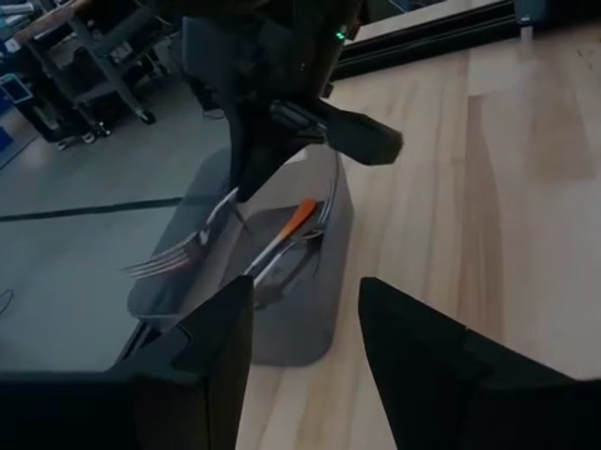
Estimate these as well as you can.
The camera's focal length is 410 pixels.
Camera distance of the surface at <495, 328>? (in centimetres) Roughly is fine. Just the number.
26
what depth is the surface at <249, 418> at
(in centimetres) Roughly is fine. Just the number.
28
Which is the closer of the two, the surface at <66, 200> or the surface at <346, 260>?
surface at <346, 260>
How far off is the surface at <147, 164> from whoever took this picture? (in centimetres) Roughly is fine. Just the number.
283
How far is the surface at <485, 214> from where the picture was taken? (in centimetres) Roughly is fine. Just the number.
33
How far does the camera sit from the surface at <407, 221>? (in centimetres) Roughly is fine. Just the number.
36
